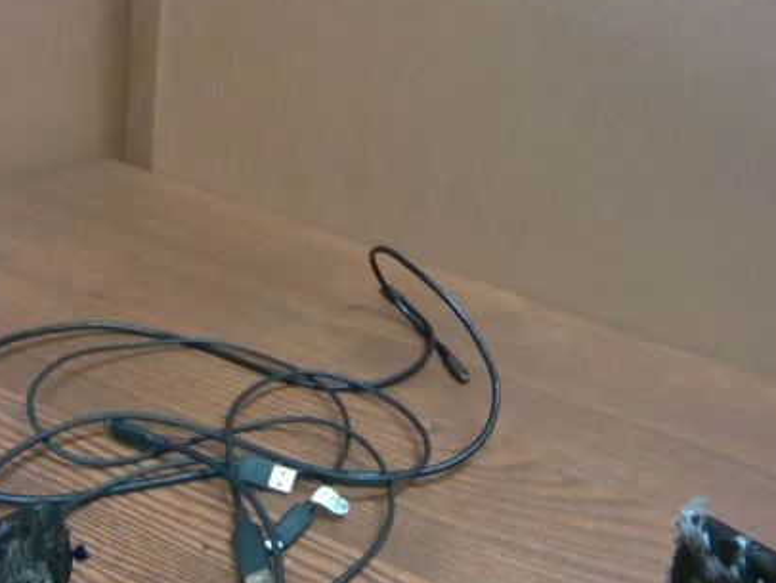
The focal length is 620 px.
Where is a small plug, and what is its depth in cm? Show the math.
Location: (260, 473)
Endpoints: (240, 464), (291, 484)
Size in pixels = sqrt((291 - 240)**2 + (484 - 464)**2) = 55 px
True size ~ 3.0 cm
Depth = focal length * true size / size in pixels = 620 * 3.0 / 55 = 33.8 cm
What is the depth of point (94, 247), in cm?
53.4
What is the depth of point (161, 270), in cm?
52.0
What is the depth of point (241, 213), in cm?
66.6
